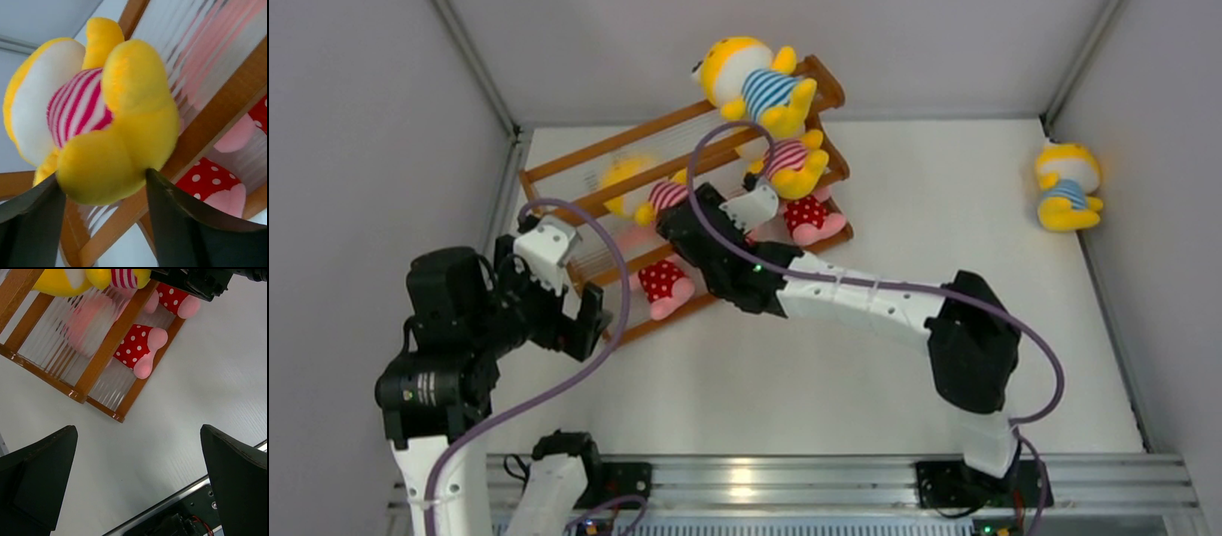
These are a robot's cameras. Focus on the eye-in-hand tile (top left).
the pink-white striped shirt seen at (101, 117) along-axis offset from fingertips = 15 mm.
the pink-white striped shirt seen at (101, 117) left/right from fingers = 3 mm to the left.
